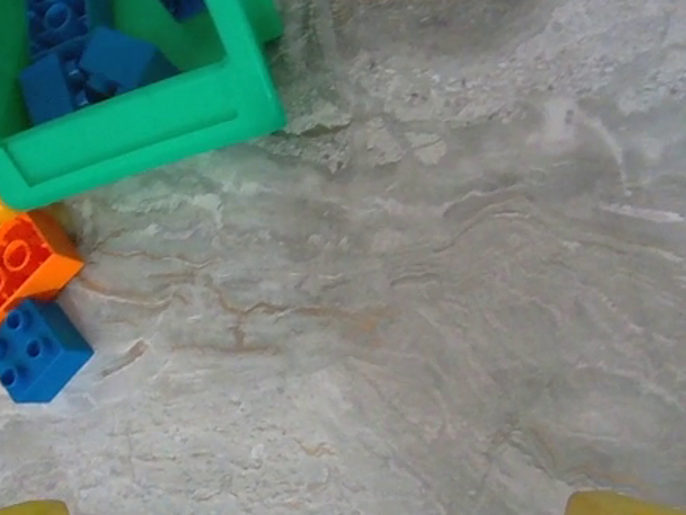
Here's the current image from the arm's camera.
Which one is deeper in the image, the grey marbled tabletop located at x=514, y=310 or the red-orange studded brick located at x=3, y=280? red-orange studded brick
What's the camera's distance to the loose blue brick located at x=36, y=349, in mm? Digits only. 238
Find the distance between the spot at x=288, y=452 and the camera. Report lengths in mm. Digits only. 223
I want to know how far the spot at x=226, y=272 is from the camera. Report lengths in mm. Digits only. 246
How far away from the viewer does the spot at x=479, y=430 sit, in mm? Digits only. 207
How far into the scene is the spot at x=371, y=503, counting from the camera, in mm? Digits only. 211
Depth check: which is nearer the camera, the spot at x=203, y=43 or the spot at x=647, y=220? spot at x=647, y=220
